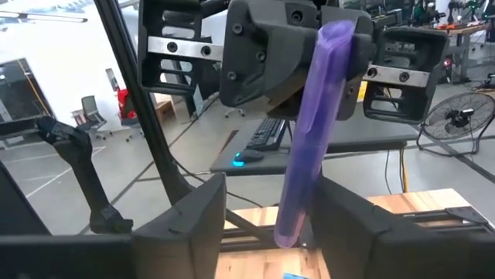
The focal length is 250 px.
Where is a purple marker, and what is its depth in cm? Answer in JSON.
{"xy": [326, 81], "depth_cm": 7.8}
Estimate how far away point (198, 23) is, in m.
0.155
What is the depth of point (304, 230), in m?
0.690
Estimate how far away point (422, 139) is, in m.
2.753
